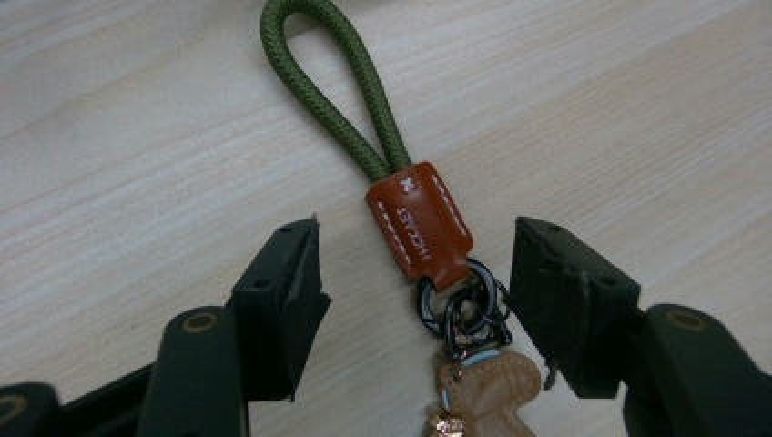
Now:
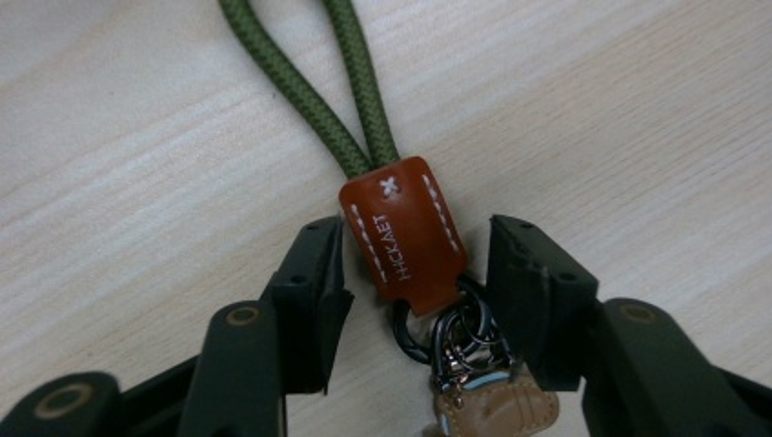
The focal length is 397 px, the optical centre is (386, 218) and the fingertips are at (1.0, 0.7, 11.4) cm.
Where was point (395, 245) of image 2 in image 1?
[416, 231]
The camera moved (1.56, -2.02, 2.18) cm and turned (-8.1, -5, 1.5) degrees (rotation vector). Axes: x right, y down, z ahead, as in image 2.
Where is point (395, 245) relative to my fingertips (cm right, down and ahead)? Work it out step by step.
In image 1: (416, 231)
Lens distortion: small
Without the rotation = (416, 231) rotated by (8.1, 5, -1.5) degrees = (451, 173)
Disparity in y = 173 - 245 = -72 px
Pixels from centre = 173 - 218 = -45 px
Depth = (focal length * move down - pixels from centre * move ahead) / disparity = (397 * (-2.02) - (-45) * 2.18) / (-72) = (-801.94 - (-98.1)) / (-72) = -703.84 / (-72) = 9.8 cm
Right of the camera = (x - centre x) * depth / focal length = (395 - 386) * 9.8 / 397 = 0.2 cm
Down from the camera = (y - centre y) * depth / focal length = (245 - 218) * 9.8 / 397 = 0.7 cm
Offset = (right, down, depth) - fingertips = (0.2, 0.7, 9.8) - (1.0, 0.7, 11.4) = (-0.8, 0.0, -1.6) cm
If I closed now, would that point be between the fingertips? yes
